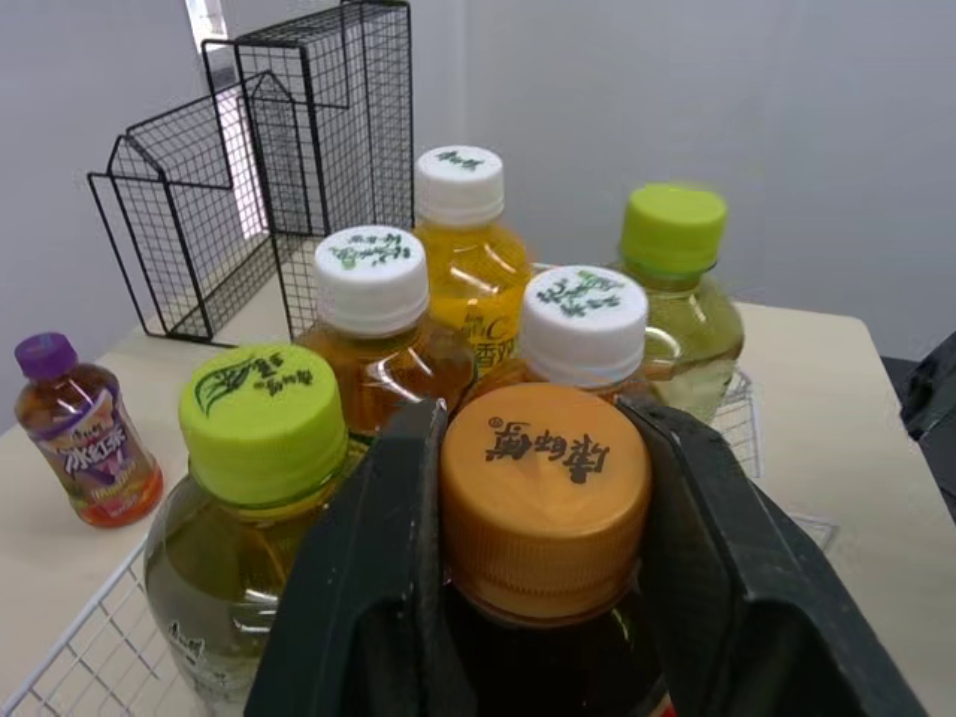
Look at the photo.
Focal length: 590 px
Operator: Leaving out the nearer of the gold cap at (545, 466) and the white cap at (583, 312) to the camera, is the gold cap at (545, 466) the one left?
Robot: No.
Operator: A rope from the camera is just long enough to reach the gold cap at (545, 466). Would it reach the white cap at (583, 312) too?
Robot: No.
